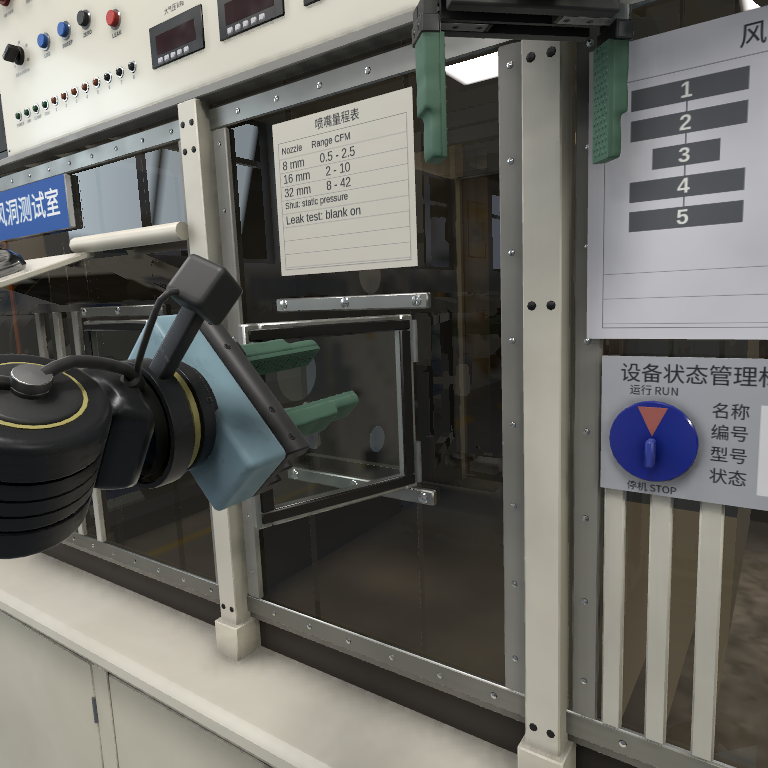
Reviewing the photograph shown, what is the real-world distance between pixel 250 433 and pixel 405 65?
0.392 m

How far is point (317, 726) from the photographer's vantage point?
640 mm

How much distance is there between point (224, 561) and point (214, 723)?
0.594 ft

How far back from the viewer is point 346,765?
585 mm

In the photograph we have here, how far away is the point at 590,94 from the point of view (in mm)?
446

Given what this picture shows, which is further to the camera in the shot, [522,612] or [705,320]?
[522,612]

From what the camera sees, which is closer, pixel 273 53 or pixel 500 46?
pixel 500 46

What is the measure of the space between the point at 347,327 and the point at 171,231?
0.312 m

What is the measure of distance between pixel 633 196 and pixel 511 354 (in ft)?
0.512

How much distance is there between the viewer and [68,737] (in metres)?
0.966

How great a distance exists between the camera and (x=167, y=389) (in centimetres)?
29.7

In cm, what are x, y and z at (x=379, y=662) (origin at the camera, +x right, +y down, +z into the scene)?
(-0.5, 31.3, 66.2)

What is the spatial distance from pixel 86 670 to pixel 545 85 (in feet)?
3.232

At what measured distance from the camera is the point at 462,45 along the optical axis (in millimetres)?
503

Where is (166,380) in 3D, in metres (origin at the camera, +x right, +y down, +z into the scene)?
(-0.111, -0.002, 0.300)

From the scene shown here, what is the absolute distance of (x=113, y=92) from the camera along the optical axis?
763mm

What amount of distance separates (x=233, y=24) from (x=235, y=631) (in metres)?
0.712

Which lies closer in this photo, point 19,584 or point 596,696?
point 596,696

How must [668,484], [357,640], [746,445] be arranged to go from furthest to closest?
1. [357,640]
2. [668,484]
3. [746,445]

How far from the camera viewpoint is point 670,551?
46.4cm

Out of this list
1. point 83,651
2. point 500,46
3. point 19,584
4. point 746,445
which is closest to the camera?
point 746,445

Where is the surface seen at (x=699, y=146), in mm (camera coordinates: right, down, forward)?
(220, -166, 411)

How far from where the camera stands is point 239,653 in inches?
29.96
